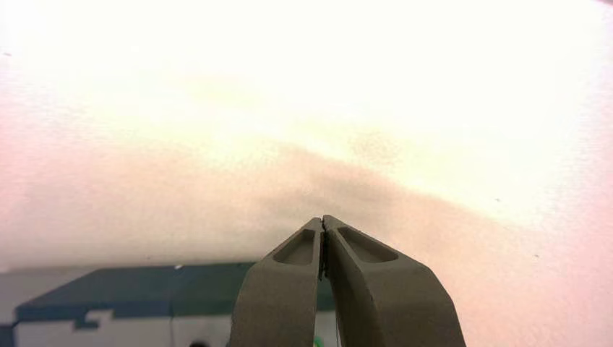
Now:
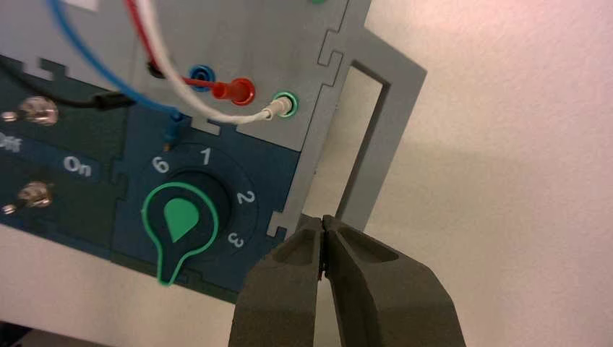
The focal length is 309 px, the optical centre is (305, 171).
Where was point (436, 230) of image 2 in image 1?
out of view
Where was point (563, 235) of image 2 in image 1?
out of view
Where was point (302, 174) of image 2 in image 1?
out of view
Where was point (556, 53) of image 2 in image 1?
out of view
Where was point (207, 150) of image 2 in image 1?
out of view
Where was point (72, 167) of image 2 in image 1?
out of view
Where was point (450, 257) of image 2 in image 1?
out of view
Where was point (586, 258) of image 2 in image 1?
out of view
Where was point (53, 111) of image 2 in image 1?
out of view
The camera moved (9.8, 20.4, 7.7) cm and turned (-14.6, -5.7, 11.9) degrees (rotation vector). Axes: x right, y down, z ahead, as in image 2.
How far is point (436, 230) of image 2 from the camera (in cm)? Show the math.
Same point in image 1: out of view, so can't triangulate
Depth by eye ≈ 26.3 cm
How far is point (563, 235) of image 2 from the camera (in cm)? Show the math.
Same point in image 1: out of view, so can't triangulate
Depth by eye ≈ 25.4 cm
